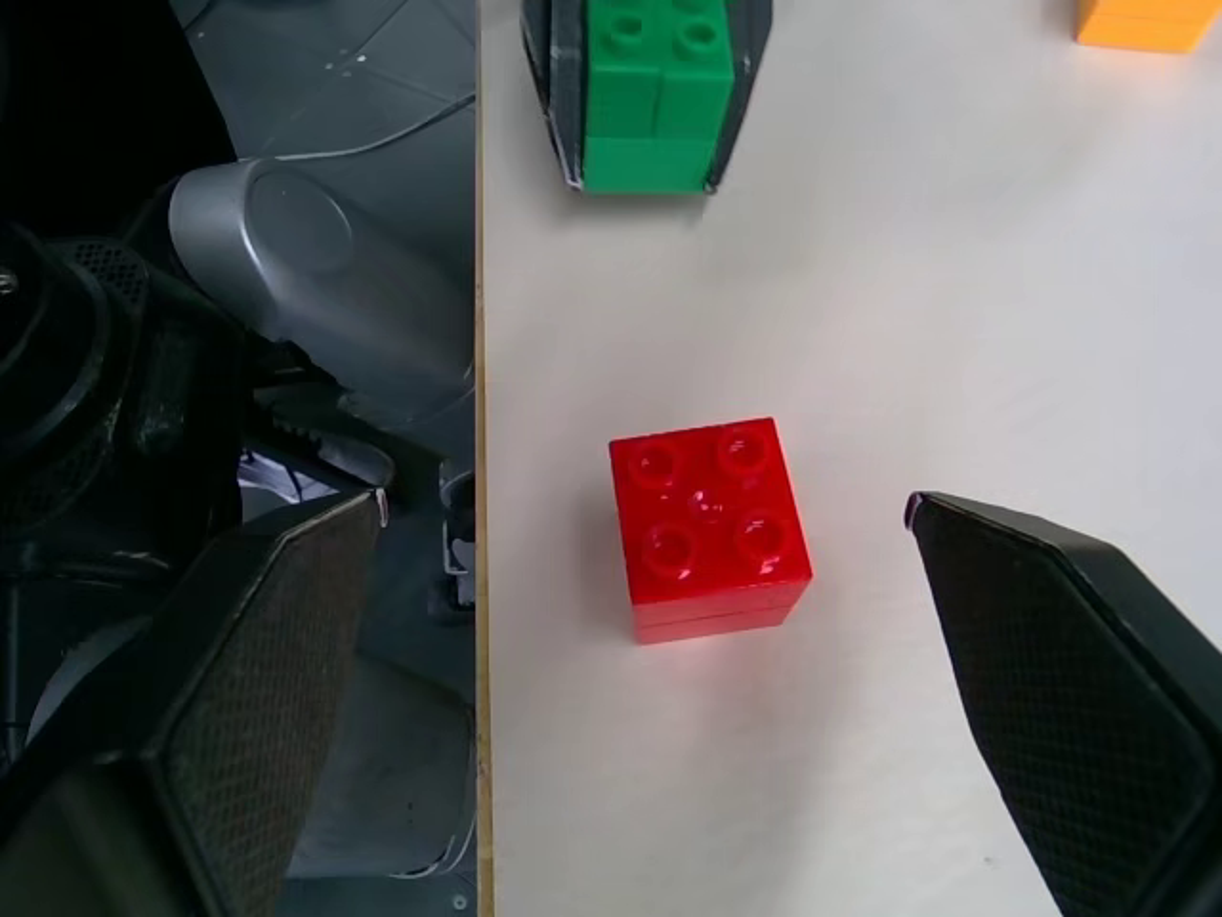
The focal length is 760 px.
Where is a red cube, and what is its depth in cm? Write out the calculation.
Pixel: (711, 528)
Endpoints: (623, 543), (799, 517)
Apparent size = √((799 - 623)² + (543 - 517)²) = 178 px
Actual size ≈ 3.0 cm
Distance from the camera = focal length · actual size / apparent size = 760 · 3.0 / 178 = 12.8 cm
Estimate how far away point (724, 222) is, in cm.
20.1
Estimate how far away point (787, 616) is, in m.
0.157
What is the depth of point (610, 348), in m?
0.190
